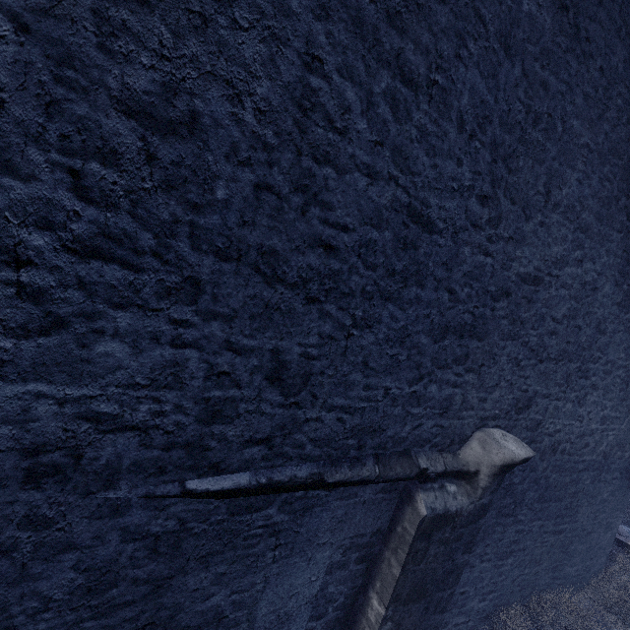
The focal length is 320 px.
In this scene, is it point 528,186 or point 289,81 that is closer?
point 289,81

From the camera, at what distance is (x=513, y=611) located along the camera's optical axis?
198 inches

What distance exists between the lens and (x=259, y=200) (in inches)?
71.3

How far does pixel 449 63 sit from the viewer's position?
2258 millimetres

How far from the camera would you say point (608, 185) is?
3.63m

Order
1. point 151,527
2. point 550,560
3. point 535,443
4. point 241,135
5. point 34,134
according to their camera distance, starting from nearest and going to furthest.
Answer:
point 34,134
point 241,135
point 151,527
point 535,443
point 550,560

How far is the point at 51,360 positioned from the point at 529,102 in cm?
400

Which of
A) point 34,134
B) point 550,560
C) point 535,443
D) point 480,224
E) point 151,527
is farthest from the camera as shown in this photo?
point 550,560

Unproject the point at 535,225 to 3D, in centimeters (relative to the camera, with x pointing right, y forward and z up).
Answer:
(228, 326, 92)

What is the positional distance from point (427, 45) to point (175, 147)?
1.85 metres

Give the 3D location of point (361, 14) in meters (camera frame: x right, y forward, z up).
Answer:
(0.27, 1.84, 1.76)

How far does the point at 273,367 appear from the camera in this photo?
7.04 feet

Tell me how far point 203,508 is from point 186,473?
34cm

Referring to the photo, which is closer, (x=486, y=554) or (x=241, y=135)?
(x=241, y=135)

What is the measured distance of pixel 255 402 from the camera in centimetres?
215

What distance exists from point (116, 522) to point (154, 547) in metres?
0.35

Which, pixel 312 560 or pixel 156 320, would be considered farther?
pixel 312 560

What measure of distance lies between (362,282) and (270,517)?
2001 millimetres

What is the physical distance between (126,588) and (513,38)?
488cm

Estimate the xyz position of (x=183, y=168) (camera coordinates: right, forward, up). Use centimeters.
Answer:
(-66, 158, 73)

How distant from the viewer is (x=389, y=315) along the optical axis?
8.52 feet

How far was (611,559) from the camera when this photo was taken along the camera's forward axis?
7.20 metres

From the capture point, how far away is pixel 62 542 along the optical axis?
175cm
